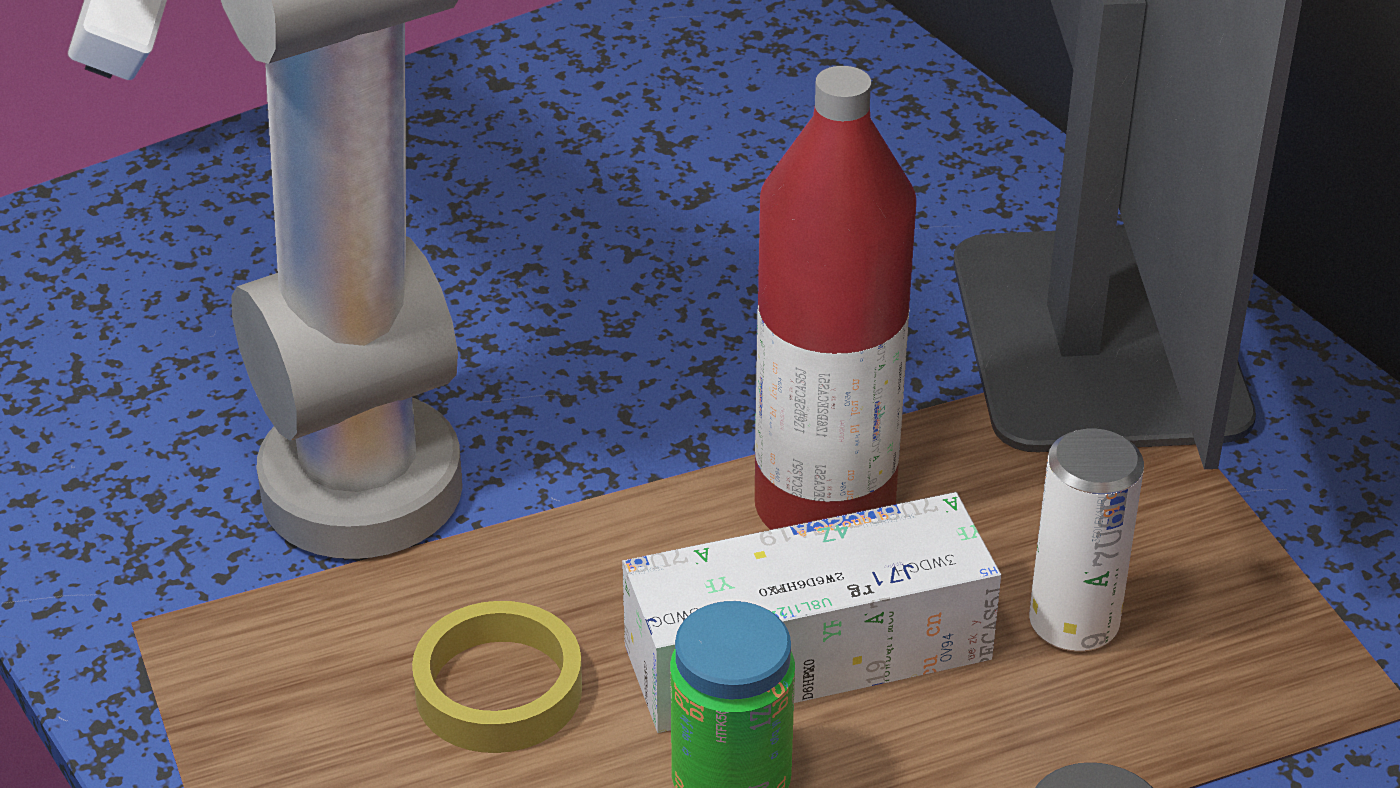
### Tell me how far into the scene the jar at (732, 699) sits, measured from the camera.
1.34 m

### If I'm looking through this camera, how far away is the can at (1085, 538)?
1.44 m

### Guess how far the box at (829, 597) is from the lens.
1.43 m

### Give me the depth of pixel (140, 61).
1.71 m

### Please report the distance between the lens and pixel (886, 597).
1.43 m

### What depth would a depth sensor at the camera report for pixel (874, 628)?
1.45 m

### Find out if pixel (1181, 435) is farther than 0.78 m from the camera
Answer yes or no.
yes

### depth from camera for pixel (792, 698)
1.37 m

